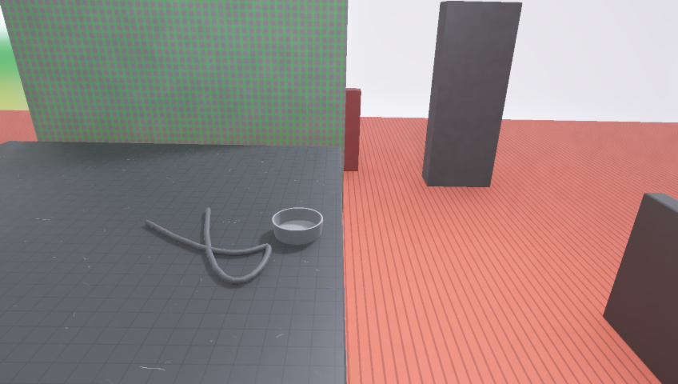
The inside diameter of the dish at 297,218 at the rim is 6.0 cm.
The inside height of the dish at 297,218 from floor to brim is 1.7 cm.
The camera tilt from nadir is 67 deg.
